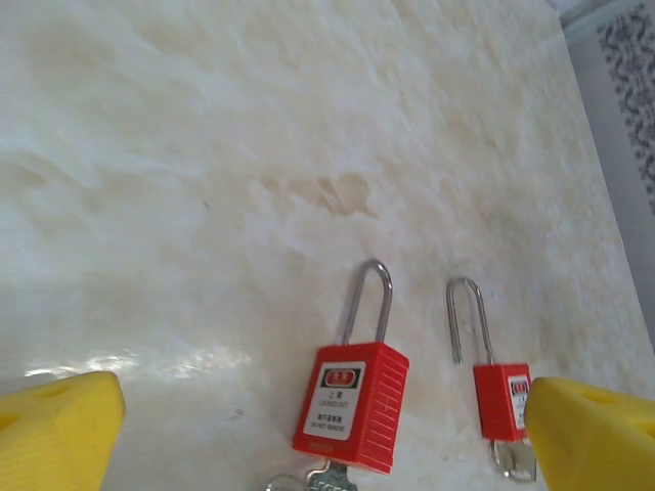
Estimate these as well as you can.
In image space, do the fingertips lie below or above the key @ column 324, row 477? Above.
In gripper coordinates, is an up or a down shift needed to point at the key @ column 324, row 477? Down.
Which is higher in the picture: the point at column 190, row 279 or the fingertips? The point at column 190, row 279.
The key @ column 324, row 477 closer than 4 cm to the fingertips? No.
